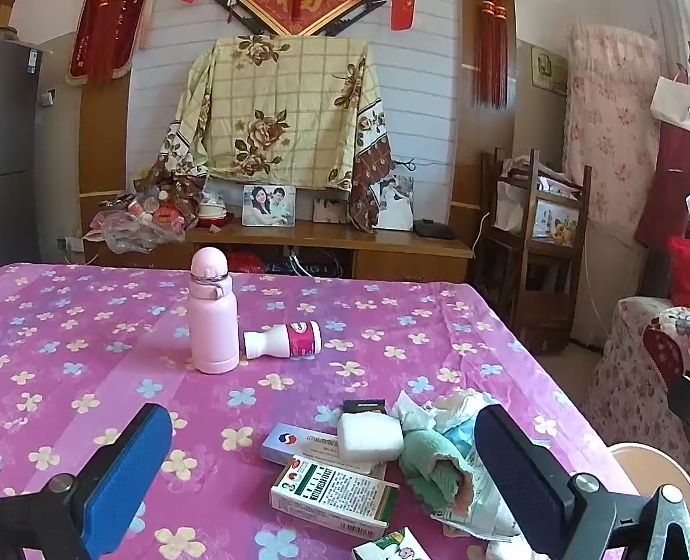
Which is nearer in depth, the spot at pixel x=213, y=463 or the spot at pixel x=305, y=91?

the spot at pixel x=213, y=463

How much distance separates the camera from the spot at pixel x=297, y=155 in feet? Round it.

5 feet

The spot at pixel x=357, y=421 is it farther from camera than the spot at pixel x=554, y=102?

no

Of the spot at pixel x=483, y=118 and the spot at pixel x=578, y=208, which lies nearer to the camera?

the spot at pixel x=578, y=208

